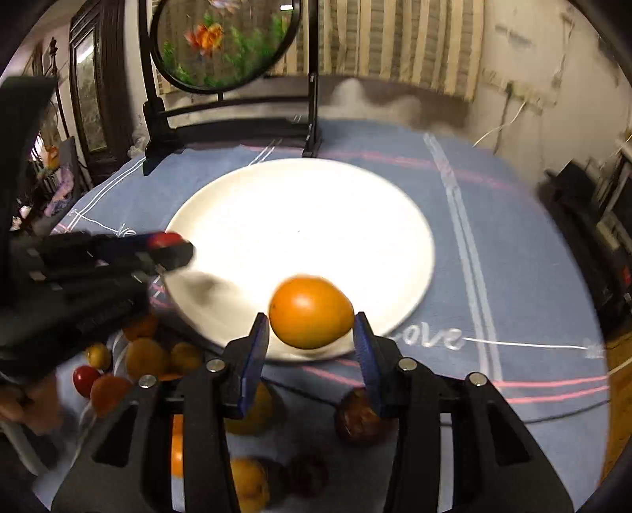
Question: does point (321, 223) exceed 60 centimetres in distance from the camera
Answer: Nope.

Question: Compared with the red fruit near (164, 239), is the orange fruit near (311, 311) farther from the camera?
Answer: Nope.

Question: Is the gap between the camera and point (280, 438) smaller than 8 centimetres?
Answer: Nope.

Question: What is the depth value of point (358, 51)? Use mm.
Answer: Approx. 633 millimetres.

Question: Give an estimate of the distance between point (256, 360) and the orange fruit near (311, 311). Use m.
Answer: Approx. 0.032 metres.

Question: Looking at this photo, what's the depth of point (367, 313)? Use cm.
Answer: Approx. 17.5 centimetres.

